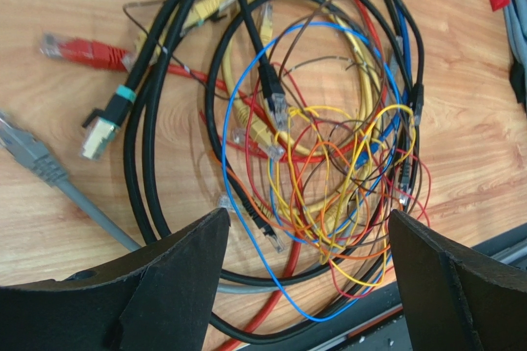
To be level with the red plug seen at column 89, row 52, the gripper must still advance 83 millimetres.
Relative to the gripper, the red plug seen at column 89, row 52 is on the left.
